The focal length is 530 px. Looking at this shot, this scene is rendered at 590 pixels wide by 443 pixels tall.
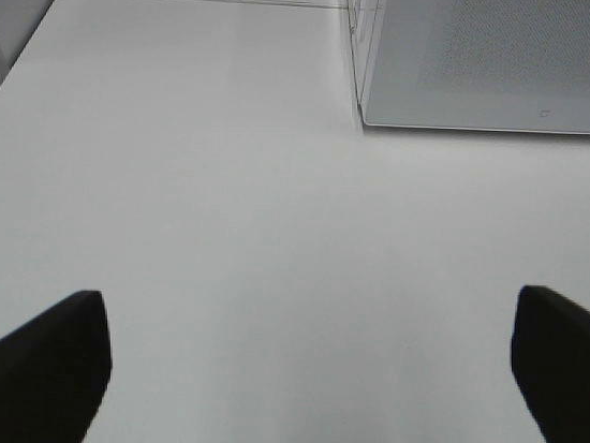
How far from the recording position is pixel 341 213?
0.444 meters

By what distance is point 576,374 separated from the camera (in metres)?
0.097

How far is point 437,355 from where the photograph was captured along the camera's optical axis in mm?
366

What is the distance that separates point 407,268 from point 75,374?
12.99 inches

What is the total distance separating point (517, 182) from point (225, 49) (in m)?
0.344

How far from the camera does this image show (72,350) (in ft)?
0.348

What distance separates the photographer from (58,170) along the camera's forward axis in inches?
18.28

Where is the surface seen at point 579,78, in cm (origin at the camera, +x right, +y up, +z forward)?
(24.7, 12.4, 44.9)

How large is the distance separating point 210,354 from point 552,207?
30.9 centimetres

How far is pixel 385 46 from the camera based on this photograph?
1.431 feet

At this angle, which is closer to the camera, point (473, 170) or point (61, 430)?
point (61, 430)

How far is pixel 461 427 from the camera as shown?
1.102 ft

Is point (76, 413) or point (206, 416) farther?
point (206, 416)

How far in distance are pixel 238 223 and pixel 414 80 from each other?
196 mm

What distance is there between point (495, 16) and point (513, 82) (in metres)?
0.070

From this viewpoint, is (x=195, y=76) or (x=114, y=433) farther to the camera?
(x=195, y=76)

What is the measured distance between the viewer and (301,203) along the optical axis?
17.73 inches

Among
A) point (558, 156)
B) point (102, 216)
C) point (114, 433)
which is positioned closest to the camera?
point (114, 433)

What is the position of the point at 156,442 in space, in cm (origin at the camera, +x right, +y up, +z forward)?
(-8.1, -12.9, 32.4)

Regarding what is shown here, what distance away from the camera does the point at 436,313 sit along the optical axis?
15.24 inches

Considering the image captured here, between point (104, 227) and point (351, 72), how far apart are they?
1.010ft

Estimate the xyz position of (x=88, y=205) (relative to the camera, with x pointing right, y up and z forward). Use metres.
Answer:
(-0.168, 0.014, 0.439)

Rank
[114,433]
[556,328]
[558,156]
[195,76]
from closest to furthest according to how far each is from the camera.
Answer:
[556,328], [114,433], [558,156], [195,76]
